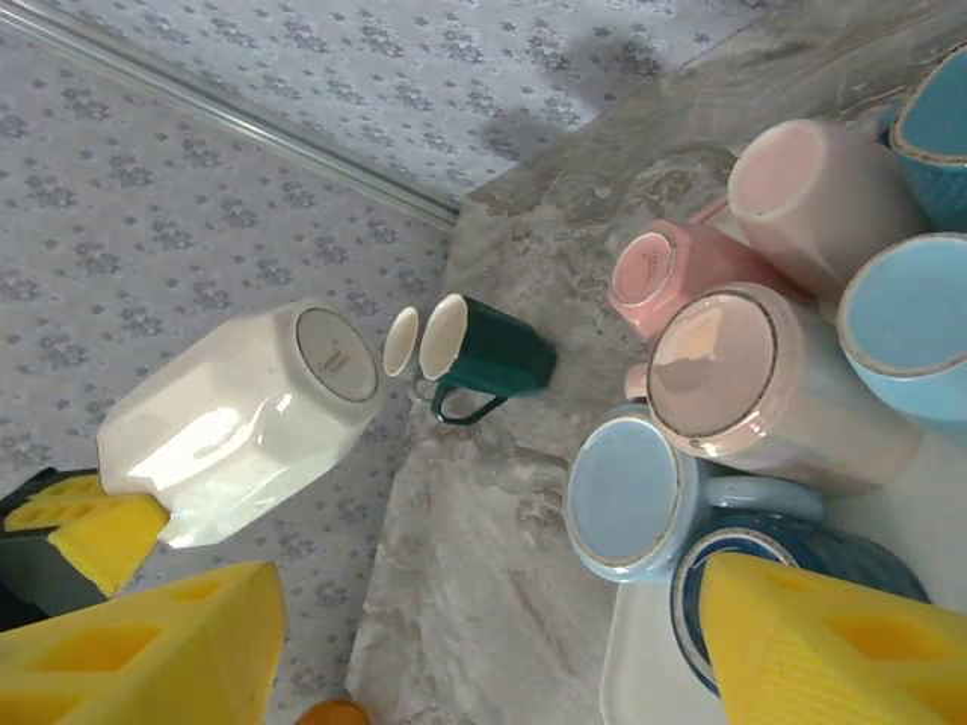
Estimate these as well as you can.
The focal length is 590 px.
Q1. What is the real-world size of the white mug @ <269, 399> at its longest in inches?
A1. 4.3 inches

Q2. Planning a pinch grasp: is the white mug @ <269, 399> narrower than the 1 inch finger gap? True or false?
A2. false

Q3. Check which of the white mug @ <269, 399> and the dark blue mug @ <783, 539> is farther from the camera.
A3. the dark blue mug

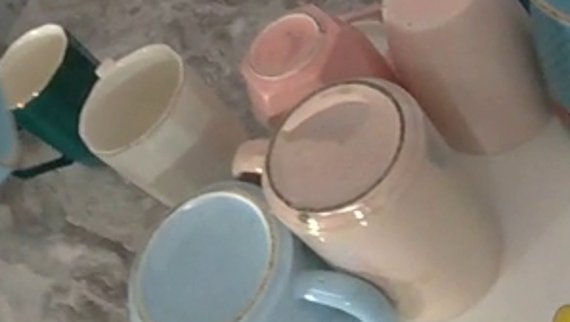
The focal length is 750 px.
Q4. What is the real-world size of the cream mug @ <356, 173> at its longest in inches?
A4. 5.4 inches

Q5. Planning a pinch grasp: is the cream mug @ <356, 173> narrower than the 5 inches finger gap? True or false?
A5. true

